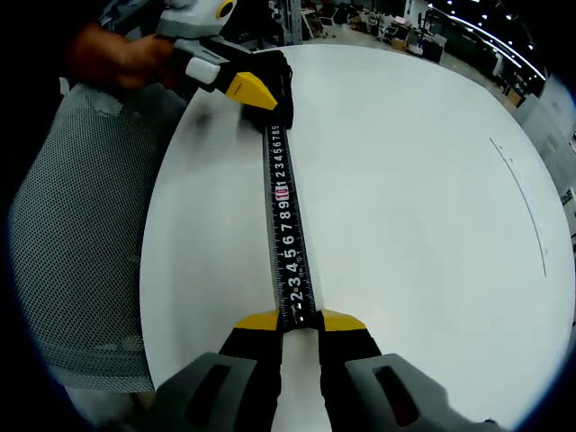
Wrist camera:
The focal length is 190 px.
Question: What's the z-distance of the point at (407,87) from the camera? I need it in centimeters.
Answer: About 25.6cm

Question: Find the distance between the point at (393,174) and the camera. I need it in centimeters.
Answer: About 17.1cm

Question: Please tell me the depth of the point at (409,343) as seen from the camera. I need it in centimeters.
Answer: About 10.9cm

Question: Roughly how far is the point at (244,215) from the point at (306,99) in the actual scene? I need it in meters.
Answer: About 0.191m

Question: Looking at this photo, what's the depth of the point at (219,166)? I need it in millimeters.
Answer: About 188mm

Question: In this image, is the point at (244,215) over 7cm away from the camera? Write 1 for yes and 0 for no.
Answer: 1

